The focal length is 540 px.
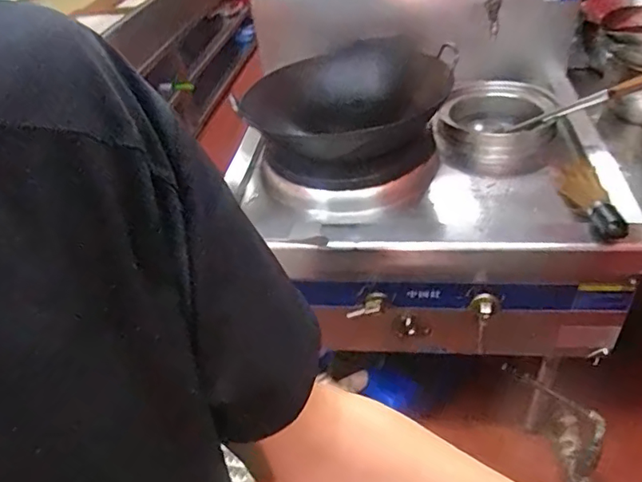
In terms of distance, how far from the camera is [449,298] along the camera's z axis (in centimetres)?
109.6

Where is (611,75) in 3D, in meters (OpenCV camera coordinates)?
(0.773, -0.441, 1.430)

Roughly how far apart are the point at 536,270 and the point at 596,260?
10.6 cm

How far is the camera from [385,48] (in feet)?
4.515

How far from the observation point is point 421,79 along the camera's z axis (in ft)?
4.178

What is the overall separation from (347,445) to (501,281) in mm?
788

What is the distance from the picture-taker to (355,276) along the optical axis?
43.88 inches

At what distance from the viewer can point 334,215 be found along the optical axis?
47.24 inches

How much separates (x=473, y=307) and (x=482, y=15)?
71.0 centimetres

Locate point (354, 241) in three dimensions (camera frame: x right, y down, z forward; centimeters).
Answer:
(6.5, 0.1, 103.4)

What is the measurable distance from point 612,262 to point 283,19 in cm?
116.7

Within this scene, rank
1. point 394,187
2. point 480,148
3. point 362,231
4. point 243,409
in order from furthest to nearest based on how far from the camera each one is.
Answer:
1. point 480,148
2. point 394,187
3. point 362,231
4. point 243,409

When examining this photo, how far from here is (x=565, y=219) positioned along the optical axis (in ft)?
3.430

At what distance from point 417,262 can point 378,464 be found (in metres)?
0.730

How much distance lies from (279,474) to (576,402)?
3.828 ft

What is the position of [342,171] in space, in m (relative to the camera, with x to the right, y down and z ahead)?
(0.045, -0.148, 1.154)

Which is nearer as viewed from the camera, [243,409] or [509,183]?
[243,409]

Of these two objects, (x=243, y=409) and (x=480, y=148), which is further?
(x=480, y=148)

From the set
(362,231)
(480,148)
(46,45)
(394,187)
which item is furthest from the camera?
(480,148)

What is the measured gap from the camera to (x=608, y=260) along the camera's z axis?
3.307ft

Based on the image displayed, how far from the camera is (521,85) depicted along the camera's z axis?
1404 millimetres

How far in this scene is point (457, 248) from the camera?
100.2cm

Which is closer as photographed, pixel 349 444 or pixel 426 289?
pixel 349 444
